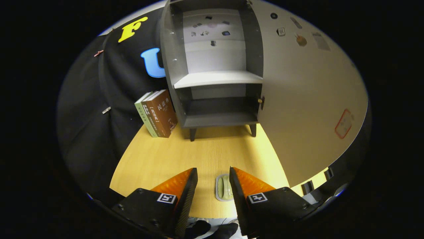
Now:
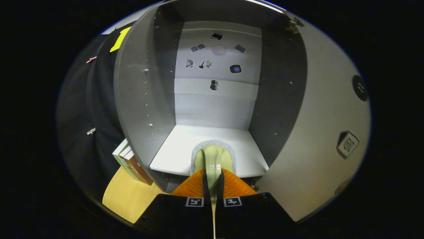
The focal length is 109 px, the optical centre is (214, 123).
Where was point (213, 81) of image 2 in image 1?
[212, 41]
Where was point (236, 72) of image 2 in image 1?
[226, 35]
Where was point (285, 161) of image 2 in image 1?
[268, 64]
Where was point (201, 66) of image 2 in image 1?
[202, 34]
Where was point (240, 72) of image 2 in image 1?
[230, 35]
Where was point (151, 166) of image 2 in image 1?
[176, 86]
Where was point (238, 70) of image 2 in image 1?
[227, 34]
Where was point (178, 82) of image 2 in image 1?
[187, 45]
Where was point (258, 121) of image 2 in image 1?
[250, 60]
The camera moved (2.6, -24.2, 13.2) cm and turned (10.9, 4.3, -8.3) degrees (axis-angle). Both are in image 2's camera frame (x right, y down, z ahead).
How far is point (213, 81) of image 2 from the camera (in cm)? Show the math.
Match in image 1: (212, 41)
Lens distortion: too large to triangulate
Depth by eye: about 39.7 cm
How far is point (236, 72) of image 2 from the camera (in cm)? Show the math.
Match in image 1: (226, 35)
Lens distortion: too large to triangulate
Depth by eye: about 38.1 cm
